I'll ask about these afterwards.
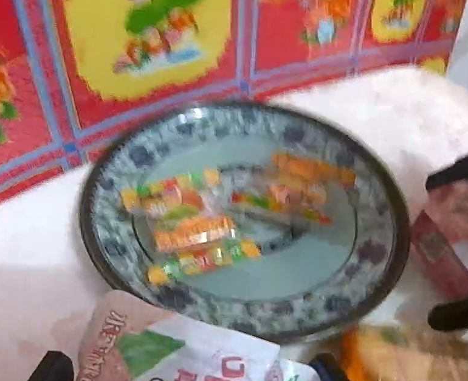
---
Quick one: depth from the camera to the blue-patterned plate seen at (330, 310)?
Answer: 150 millimetres.
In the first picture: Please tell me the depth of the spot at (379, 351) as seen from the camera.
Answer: 125 millimetres.
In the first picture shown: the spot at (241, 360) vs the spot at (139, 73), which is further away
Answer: The spot at (139, 73).
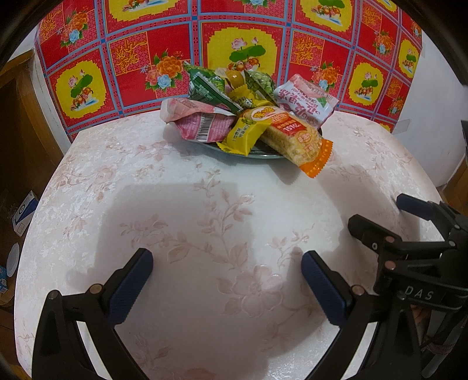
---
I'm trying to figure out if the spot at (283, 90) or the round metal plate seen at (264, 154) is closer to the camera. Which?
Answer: The round metal plate seen at (264, 154).
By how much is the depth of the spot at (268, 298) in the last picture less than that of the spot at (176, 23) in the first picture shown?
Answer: 133 millimetres.
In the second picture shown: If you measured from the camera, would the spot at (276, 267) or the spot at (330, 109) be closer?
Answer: The spot at (276, 267).
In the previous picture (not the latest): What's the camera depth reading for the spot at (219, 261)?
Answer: 160 millimetres.
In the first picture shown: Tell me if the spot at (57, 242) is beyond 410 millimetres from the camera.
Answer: No.
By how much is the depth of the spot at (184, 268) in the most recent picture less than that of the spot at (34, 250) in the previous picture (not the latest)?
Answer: 69 millimetres.
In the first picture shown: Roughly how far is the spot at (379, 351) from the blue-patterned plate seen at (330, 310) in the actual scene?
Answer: 30 millimetres.
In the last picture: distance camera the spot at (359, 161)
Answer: 185 millimetres.
